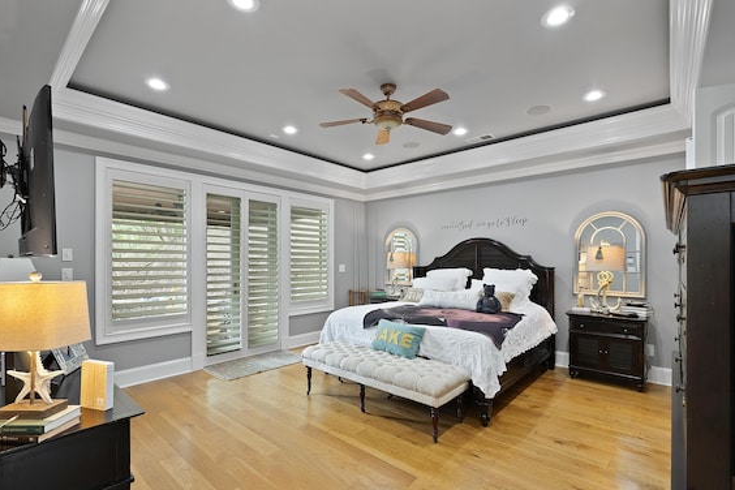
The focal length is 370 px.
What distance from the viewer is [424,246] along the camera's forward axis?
234 inches

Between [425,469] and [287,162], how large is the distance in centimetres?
400

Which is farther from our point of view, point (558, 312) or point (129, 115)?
point (558, 312)

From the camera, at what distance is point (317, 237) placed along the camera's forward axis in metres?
5.96

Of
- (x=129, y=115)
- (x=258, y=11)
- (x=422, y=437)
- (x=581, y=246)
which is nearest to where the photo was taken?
(x=258, y=11)

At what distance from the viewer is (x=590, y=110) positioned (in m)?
3.78

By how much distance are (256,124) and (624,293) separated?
4521 millimetres

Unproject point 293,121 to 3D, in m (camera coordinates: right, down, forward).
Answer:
(-0.80, -1.33, 4.09)

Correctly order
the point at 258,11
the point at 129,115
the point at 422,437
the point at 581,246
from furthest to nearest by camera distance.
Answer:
the point at 581,246, the point at 129,115, the point at 422,437, the point at 258,11

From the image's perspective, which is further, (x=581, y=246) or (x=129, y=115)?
(x=581, y=246)

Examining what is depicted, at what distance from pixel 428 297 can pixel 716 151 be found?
3377mm

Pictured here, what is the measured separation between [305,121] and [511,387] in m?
3.55

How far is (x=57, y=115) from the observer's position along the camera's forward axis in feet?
10.5

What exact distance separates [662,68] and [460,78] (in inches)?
60.6

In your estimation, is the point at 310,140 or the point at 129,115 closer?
the point at 129,115

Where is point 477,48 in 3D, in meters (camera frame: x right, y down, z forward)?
(0.79, -1.39, 2.70)

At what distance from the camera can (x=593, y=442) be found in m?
2.67

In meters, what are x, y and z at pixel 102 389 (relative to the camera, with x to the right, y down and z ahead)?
(-1.10, 0.60, 1.53)

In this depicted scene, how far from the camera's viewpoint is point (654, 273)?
13.1 ft

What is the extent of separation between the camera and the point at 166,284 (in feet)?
13.7

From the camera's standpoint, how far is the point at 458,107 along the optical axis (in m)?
3.71

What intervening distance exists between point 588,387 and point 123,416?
13.3ft

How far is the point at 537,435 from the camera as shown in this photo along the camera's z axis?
2.78 m
